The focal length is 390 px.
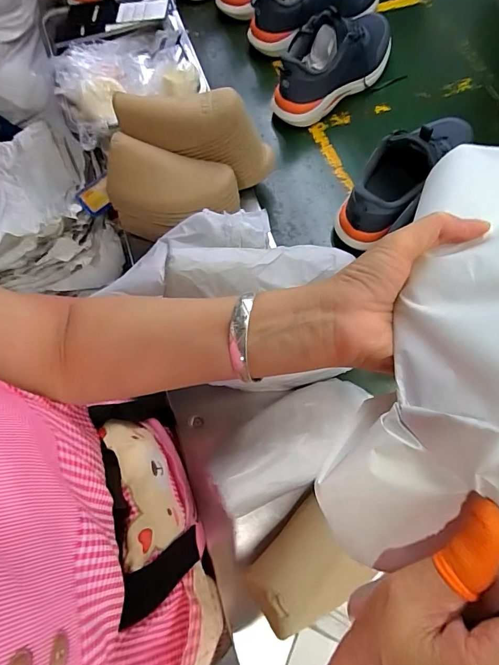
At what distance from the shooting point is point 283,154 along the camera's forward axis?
773 millimetres

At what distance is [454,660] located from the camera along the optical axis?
150 millimetres

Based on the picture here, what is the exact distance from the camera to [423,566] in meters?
0.180

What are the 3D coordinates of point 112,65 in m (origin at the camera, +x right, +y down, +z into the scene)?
(-0.256, -0.511, 0.747)

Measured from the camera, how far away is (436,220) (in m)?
0.223

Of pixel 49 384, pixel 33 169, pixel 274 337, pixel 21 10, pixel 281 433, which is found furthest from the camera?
pixel 21 10

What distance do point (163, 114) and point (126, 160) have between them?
3.32 inches

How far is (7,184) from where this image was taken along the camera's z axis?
2.787ft

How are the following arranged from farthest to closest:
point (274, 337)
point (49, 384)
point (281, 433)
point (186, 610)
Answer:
point (281, 433)
point (186, 610)
point (49, 384)
point (274, 337)

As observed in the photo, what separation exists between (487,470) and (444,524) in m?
0.044

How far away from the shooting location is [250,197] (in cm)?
70.8

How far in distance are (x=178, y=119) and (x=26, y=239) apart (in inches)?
13.53

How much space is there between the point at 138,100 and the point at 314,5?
507 mm

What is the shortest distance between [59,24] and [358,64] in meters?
0.645

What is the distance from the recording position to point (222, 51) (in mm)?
875

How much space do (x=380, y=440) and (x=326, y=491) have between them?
0.041 meters

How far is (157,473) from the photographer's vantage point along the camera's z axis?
401 mm

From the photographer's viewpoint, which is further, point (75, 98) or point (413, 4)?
point (413, 4)

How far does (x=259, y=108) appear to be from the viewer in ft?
2.943

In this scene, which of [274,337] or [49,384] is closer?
[274,337]

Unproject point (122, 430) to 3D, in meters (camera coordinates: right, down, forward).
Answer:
(-0.126, 0.099, 0.421)

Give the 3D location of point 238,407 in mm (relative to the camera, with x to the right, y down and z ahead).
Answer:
(-13, 115, 613)

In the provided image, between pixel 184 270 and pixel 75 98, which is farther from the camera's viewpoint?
pixel 75 98
